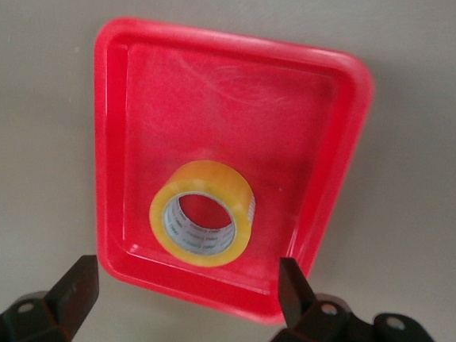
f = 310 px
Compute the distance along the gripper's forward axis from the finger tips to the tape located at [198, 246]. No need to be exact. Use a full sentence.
Counting only the direction the gripper points, the tape is ahead of the jaw tips by 0.19m.

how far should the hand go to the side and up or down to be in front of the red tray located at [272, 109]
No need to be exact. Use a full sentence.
The lateral and vertical move bringing the gripper in line with the red tray is 0.07m to the right and 0.09m up.

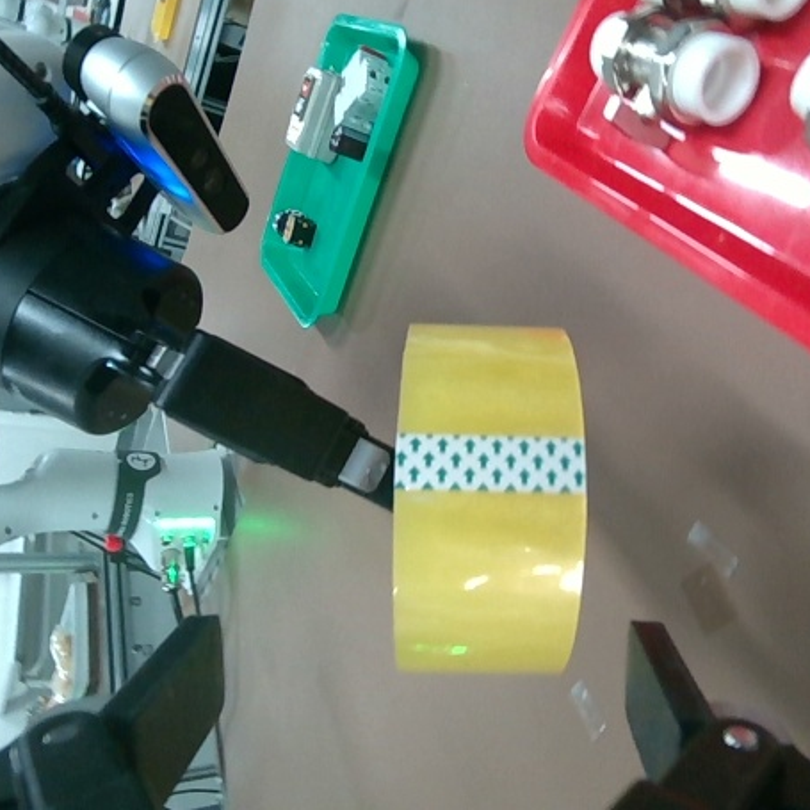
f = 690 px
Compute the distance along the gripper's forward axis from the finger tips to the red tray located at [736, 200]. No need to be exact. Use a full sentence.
Counting only the direction the gripper points, the red tray is ahead of the jaw tips by 0.22m.

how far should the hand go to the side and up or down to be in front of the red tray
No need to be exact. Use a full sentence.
The lateral and vertical move bringing the gripper in line with the red tray is 0.15m to the right and 0.13m up.

